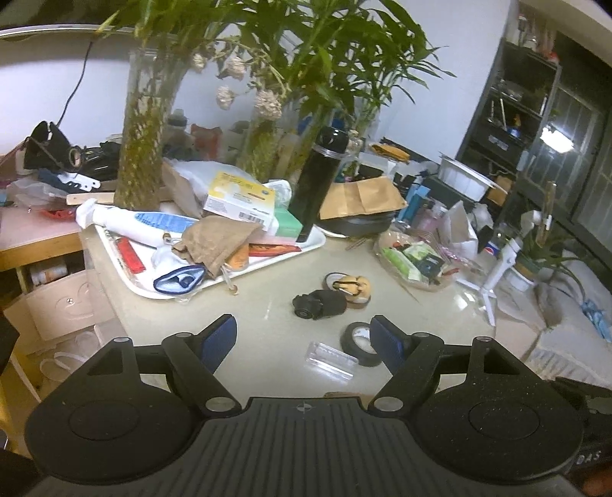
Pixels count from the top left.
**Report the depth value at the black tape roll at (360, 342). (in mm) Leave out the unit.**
404

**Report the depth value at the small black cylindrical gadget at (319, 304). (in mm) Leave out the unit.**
396

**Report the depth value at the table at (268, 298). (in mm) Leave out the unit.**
423

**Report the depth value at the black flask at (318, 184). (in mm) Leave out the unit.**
535

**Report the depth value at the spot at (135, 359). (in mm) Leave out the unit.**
75

